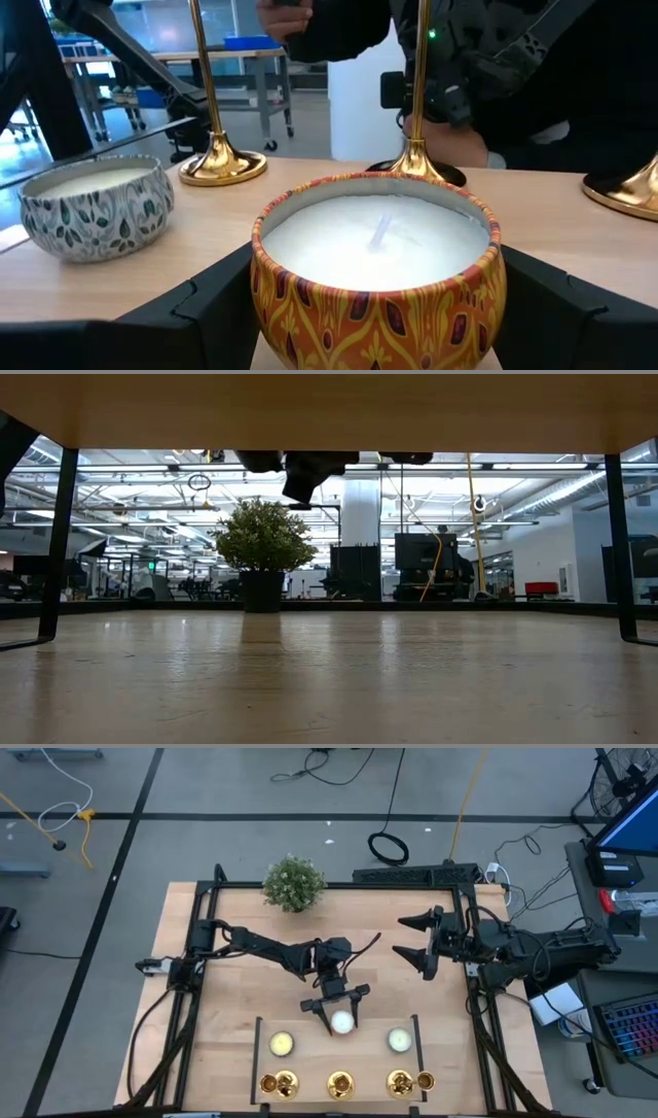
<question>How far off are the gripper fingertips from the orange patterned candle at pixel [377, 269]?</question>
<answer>3.3 cm.</answer>
